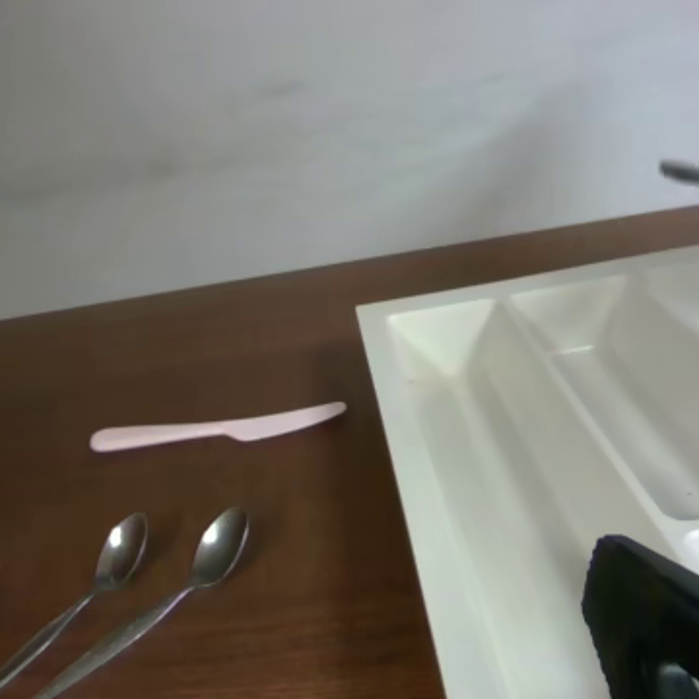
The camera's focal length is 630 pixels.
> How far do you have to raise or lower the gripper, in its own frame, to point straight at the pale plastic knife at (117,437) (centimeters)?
down: 17.2 cm
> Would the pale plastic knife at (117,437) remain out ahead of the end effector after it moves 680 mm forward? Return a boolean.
false
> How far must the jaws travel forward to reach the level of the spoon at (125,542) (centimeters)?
18.3 cm
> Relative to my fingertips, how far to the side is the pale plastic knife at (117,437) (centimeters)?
left: 12.1 cm
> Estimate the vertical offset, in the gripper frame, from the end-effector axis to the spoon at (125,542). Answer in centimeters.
down: 16.5 cm
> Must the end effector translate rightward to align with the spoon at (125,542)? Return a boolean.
false
